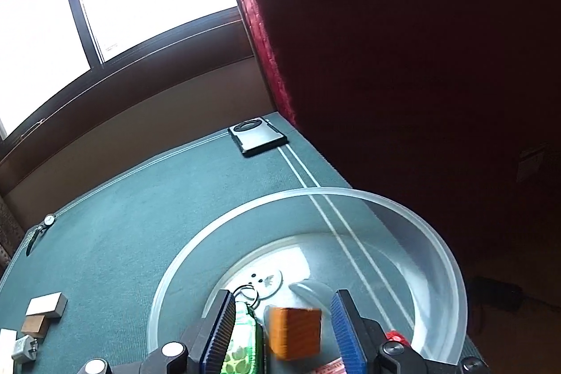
(1) Width across the orange striped triangle located at 294,333, please. (Unit: mm) Return JSON.
Solution: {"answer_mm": 29}
(2) How far is the orange striped triangle located at 294,333 from the green bottle-shaped keychain located at 241,353? (Unit: mm) Return JSON.
Solution: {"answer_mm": 50}
